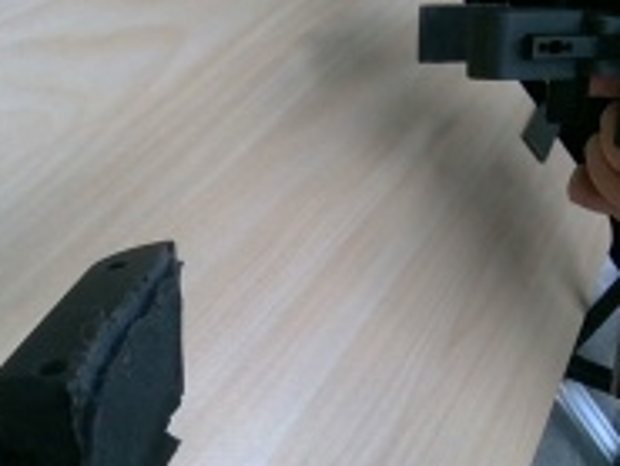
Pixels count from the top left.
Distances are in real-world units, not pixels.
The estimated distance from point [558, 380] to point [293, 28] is 21.3 cm.
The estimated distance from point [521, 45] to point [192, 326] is 15.2 cm.
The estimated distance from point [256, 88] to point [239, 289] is 8.8 cm.
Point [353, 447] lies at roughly 26.0 cm from the camera.
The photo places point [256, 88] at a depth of 29.5 cm.
